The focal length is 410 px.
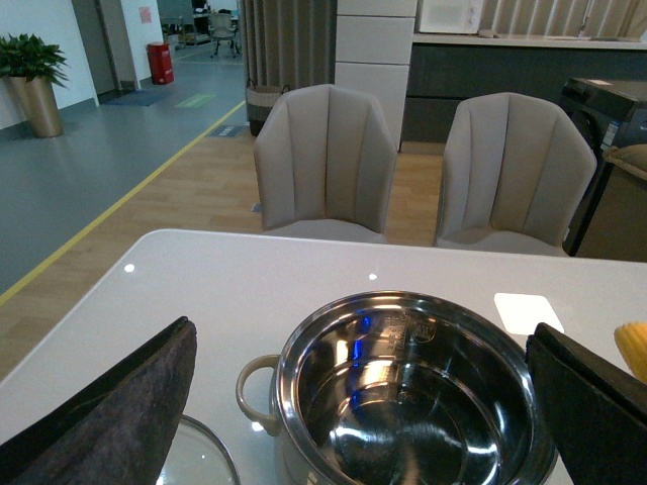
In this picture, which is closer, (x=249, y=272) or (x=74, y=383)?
(x=74, y=383)

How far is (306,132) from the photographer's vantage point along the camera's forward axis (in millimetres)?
1372

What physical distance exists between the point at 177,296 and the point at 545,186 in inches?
45.28

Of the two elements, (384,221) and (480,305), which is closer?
(480,305)

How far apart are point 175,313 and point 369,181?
0.88m

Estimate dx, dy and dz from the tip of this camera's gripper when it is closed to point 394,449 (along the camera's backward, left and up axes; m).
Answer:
(-0.291, -0.063, -0.176)

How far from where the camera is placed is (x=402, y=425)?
40.9 centimetres

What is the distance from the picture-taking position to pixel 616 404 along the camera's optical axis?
73 mm

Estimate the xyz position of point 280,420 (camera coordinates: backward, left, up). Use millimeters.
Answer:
(-322, 33, -139)

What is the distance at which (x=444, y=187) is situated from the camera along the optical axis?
1.29 m

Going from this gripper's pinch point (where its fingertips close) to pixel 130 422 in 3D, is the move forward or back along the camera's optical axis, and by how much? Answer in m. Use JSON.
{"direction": "back", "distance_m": 0.029}

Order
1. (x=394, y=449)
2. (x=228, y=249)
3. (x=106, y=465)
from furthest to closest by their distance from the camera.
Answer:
(x=228, y=249)
(x=394, y=449)
(x=106, y=465)

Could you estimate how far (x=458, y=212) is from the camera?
4.361 ft

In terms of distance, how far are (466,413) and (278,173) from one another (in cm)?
110.5

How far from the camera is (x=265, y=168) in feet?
4.42

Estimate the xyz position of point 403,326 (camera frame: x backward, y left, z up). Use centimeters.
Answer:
(-42.8, -8.7, -8.4)

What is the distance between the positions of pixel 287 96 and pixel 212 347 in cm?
102.1

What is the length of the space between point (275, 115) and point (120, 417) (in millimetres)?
1344

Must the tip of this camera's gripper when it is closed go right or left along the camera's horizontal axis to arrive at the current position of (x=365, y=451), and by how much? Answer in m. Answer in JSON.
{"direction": "right", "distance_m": 0.034}

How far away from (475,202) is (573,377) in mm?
1350

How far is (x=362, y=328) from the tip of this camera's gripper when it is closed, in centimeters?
32.8

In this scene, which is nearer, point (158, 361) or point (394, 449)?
point (158, 361)

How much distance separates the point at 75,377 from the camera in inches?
20.49

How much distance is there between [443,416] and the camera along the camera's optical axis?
41.1 centimetres

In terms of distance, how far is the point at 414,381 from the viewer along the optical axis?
0.43 meters

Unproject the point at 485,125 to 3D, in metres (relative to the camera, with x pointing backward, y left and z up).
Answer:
(-1.243, -0.508, 0.378)

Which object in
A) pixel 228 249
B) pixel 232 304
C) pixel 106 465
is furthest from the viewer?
pixel 228 249
